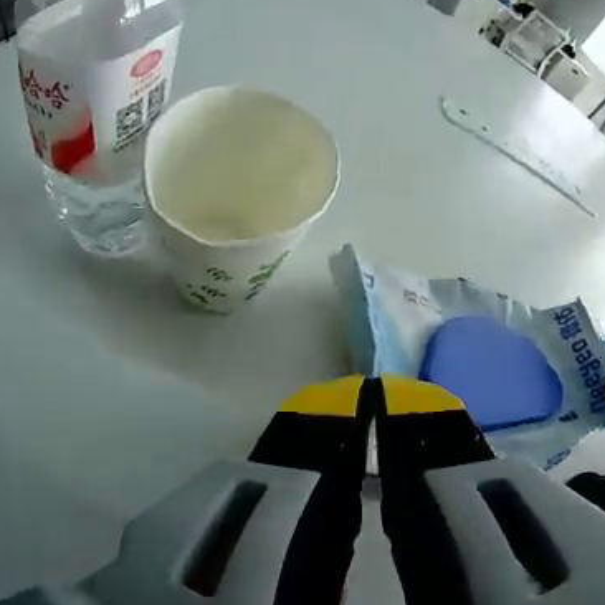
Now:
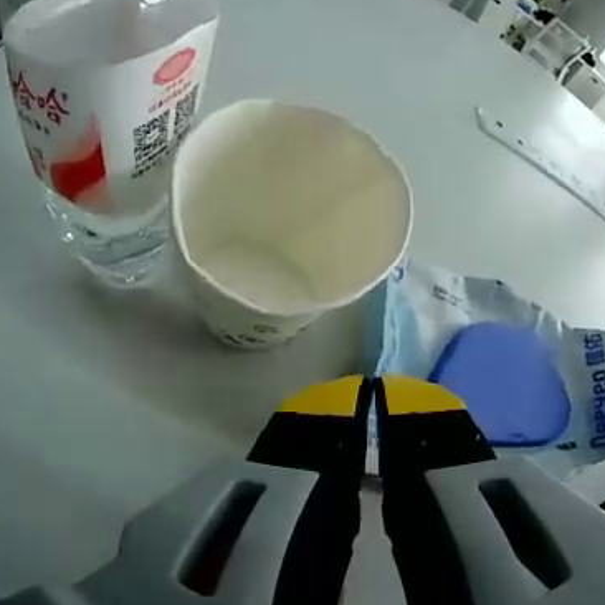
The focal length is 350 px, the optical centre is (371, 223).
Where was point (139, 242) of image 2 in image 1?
[122, 211]
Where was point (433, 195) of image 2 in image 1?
[394, 177]
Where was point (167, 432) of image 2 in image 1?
[144, 386]
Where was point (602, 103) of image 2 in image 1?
[583, 94]
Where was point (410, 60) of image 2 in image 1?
[378, 54]
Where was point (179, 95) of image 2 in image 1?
[150, 86]
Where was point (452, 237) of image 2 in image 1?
[411, 215]
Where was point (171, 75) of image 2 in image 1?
[144, 70]
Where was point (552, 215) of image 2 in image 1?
[518, 197]
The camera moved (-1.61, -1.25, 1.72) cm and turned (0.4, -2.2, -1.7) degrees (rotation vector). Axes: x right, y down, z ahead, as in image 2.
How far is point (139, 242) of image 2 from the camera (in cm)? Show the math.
Same point in image 1: (122, 211)
Lens distortion: too large to triangulate
Depth ≈ 9.7 cm
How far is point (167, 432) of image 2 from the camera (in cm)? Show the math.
Same point in image 1: (144, 386)
Lens distortion: too large to triangulate
Depth ≈ 9.7 cm
